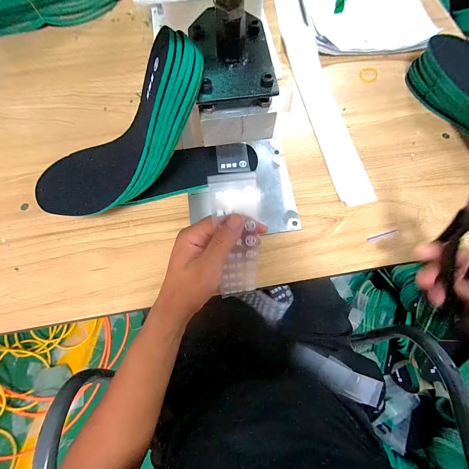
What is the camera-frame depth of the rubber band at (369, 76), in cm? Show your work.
Edge pixels: (359, 74), (377, 74)
True size across the line of sight ≈ 3.0 cm
Apparent size = 377 - 359 = 18 px
Focal length ≈ 240 px
Depth = focal length × true size / apparent size = 240 × 3.0 / 18 = 40.0 cm
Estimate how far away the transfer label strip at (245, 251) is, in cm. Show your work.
Edge pixels: (231, 173), (247, 291)
True size across the line of sight ≈ 12.2 cm
Apparent size = √((247 - 231)² + (291 - 173)²) = 119 px
Depth = focal length × true size / apparent size = 240 × 12.2 / 119 = 24.6 cm
